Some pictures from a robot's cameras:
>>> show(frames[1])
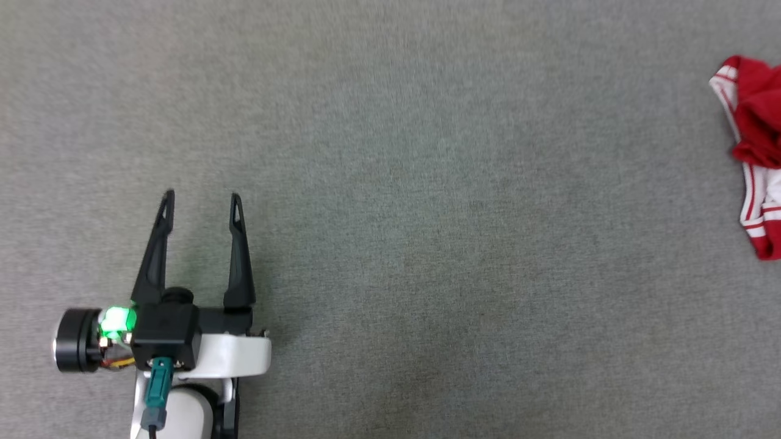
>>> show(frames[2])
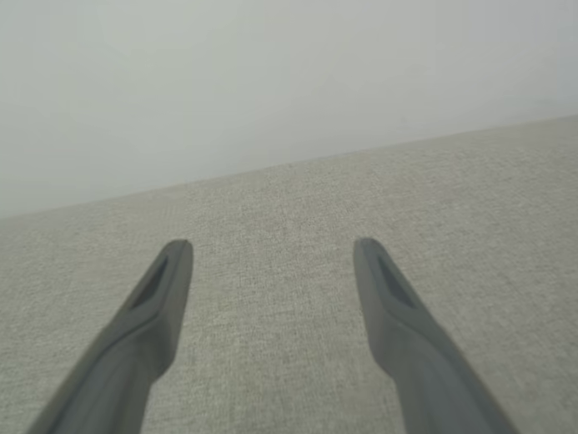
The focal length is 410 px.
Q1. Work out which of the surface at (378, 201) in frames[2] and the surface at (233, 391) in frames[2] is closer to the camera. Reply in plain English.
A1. Weighing the surface at (378, 201) in frames[2] against the surface at (233, 391) in frames[2] for camera distance, the nearer is the surface at (233, 391) in frames[2].

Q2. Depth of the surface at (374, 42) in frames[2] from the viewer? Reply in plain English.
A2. From the lens, the surface at (374, 42) in frames[2] is about 48.5 cm away.

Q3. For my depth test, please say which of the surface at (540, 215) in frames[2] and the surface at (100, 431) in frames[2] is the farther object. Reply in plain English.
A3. Looking at the surface at (540, 215) in frames[2] and the surface at (100, 431) in frames[2], the one further back is the surface at (540, 215) in frames[2].

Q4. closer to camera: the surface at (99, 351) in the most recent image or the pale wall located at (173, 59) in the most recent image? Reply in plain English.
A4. From the camera's viewpoint, the closer of the surface at (99, 351) in the most recent image and the pale wall located at (173, 59) in the most recent image is the surface at (99, 351) in the most recent image.

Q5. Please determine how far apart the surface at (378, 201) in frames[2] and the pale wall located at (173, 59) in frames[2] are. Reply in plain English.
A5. Going straight from the surface at (378, 201) in frames[2] to the pale wall located at (173, 59) in frames[2] covers 32.9 cm.

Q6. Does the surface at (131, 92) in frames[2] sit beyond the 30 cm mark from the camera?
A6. yes

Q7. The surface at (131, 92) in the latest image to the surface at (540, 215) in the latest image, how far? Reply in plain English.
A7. From the surface at (131, 92) in the latest image to the surface at (540, 215) in the latest image it is 44.1 cm.

